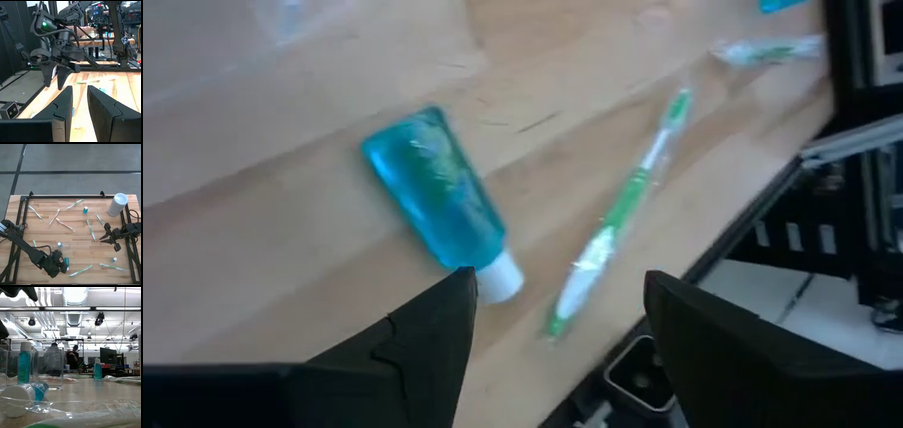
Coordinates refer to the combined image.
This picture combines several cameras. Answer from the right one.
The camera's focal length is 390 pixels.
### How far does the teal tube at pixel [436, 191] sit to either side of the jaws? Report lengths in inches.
Left: 1.8 inches

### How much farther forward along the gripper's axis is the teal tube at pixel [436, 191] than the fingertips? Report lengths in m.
About 0.053 meters

